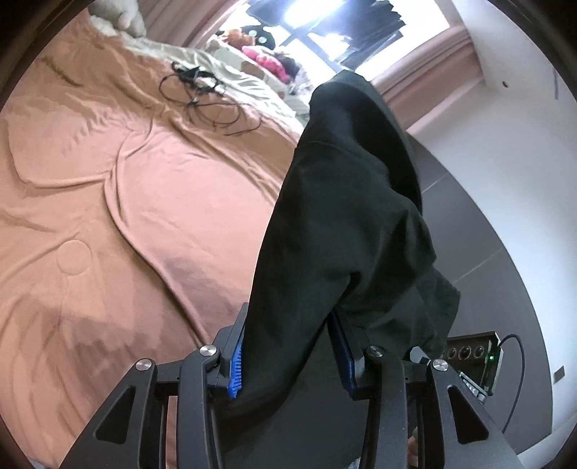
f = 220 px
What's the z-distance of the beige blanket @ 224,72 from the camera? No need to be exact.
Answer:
83 centimeters
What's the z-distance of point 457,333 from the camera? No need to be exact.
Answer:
104 centimeters
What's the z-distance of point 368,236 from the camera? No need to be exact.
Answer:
9 centimeters
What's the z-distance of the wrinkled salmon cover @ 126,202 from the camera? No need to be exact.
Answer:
27 centimeters
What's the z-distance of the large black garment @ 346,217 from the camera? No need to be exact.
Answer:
9 centimeters
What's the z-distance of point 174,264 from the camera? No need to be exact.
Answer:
28 centimeters
